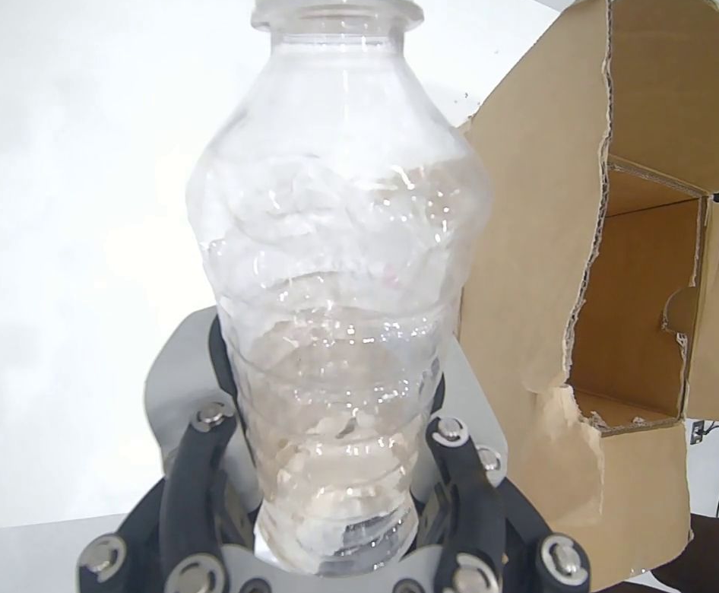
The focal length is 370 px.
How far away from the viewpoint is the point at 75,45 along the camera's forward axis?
29.6 centimetres

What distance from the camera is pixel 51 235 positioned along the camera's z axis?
0.939 feet

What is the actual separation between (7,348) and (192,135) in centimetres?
24.3

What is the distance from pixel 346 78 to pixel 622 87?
238mm

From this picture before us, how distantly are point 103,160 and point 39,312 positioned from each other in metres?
0.140

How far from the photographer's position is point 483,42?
1.536ft

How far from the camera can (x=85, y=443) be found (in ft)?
0.948

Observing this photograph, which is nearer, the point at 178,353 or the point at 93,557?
the point at 93,557

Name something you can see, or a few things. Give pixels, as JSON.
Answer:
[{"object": "bottle", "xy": [336, 241]}]

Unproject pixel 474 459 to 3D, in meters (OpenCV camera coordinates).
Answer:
(0.025, 0.036, 0.077)

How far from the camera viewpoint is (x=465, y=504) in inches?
2.66

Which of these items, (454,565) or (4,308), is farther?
(4,308)

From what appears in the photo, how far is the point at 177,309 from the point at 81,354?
0.293 feet

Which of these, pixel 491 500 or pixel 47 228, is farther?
pixel 47 228

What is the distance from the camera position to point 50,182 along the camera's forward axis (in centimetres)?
28.7

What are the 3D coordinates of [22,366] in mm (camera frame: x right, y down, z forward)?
(-284, 56, 273)

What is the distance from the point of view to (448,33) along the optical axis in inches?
17.61

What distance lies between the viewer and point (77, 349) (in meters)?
0.291
